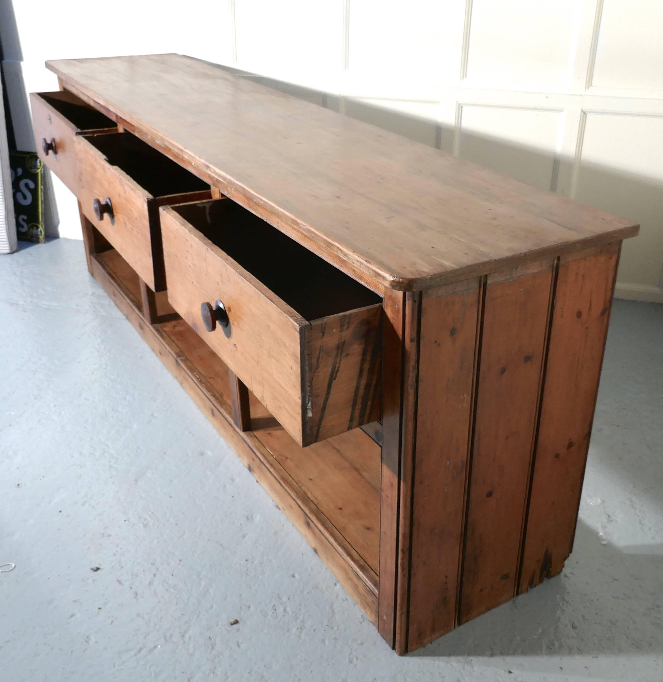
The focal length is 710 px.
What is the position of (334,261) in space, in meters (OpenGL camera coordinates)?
(0.00, 0.12, -1.04)

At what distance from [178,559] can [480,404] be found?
0.73 metres

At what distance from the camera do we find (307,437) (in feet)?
3.29

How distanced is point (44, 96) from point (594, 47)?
1.86m

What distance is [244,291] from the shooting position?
1101mm

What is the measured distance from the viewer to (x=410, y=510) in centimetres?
110

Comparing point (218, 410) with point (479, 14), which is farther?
point (479, 14)

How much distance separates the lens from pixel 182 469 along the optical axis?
1710 millimetres

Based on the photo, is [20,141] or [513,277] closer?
[513,277]

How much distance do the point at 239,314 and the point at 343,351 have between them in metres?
0.24

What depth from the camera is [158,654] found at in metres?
1.23

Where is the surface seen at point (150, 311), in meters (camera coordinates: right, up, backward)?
(-0.55, 0.09, -2.14)

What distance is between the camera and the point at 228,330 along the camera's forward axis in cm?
120

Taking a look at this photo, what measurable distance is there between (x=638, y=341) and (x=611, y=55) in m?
0.92

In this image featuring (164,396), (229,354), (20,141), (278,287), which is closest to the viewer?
(229,354)

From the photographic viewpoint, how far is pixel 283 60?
2.64 m

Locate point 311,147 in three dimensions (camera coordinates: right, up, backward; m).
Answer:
(-0.04, 0.42, -1.55)

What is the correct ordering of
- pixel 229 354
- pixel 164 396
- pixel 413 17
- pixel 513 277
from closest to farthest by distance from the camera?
pixel 513 277
pixel 229 354
pixel 164 396
pixel 413 17

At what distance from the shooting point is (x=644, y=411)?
6.32ft

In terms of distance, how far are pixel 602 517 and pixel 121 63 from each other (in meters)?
2.19

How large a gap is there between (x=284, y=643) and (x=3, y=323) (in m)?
1.65

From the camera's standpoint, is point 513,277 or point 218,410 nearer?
point 513,277

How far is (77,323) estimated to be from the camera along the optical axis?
2.39 meters
